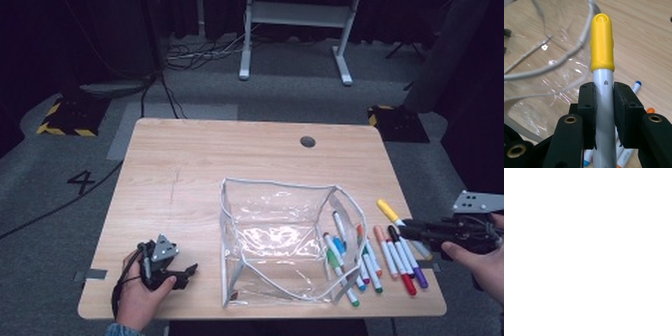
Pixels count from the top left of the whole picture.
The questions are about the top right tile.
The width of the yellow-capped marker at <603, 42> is 0.019m.
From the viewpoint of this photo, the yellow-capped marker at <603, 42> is 0.118m away.
